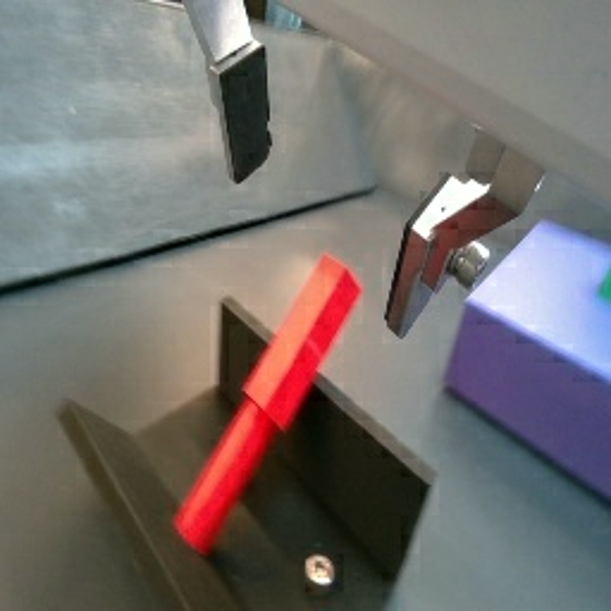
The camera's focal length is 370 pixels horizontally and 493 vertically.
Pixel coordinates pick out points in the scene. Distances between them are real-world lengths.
Between point <46, 189> and point <354, 313>, the distance is 9.8 inches.
Between point <46, 189> and point <395, 519>, the one that lies farther from the camera is point <46, 189>.
The distance from the camera to point <344, 194> is 20.8 inches.
The distance between the lens and point <82, 139> is 12.0 inches.
The distance between the lens and point <75, 22> is 12.9 inches.
distance from point <208, 120> to point <344, 194> is roughly 8.3 inches
Point <208, 120> lies at roughly 15.7 inches from the camera.
Straight-line distance, point <75, 22> to point <82, 139>: 3.6 inches.
